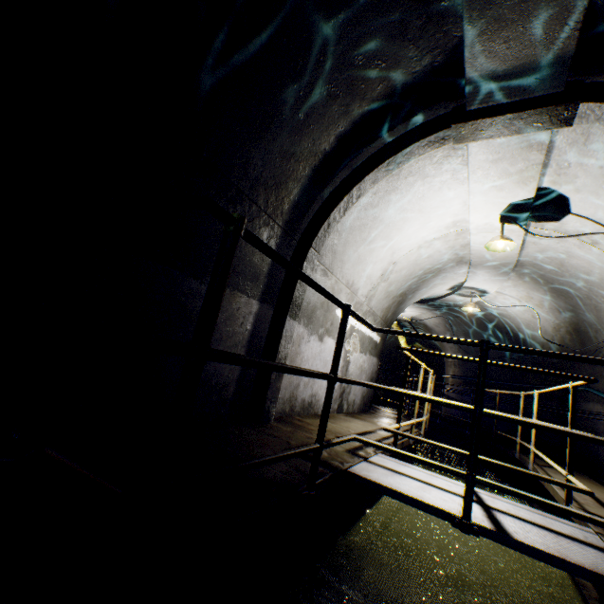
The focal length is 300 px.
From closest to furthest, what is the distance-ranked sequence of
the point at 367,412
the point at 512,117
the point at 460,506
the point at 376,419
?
the point at 460,506, the point at 512,117, the point at 376,419, the point at 367,412

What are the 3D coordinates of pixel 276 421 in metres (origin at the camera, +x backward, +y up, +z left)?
(-3.80, -1.50, 0.32)

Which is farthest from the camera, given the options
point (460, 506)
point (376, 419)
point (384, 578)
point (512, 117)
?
point (376, 419)

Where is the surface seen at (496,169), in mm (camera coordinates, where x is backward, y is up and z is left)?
(-3958, 1725, -2533)

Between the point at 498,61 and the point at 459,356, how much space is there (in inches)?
112

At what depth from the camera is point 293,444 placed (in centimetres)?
293

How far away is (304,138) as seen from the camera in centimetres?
317

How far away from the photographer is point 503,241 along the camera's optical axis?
4.82 meters

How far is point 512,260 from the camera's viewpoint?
6.21 metres

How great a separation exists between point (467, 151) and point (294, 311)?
2.94 m

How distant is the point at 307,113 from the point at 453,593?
190 inches

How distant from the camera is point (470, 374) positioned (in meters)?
11.0

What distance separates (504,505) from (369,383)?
5.09 ft

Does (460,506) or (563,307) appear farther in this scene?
(563,307)

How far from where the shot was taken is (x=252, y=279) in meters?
3.37

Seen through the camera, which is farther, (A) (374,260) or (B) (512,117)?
(A) (374,260)

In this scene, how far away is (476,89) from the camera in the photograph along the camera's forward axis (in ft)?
9.90

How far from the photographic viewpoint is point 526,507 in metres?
2.70

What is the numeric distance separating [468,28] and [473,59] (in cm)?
28

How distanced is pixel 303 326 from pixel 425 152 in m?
2.73

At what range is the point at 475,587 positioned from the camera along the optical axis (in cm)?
304

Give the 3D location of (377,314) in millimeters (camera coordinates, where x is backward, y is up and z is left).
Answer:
(-7064, -293, -1769)

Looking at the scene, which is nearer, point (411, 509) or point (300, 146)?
point (300, 146)
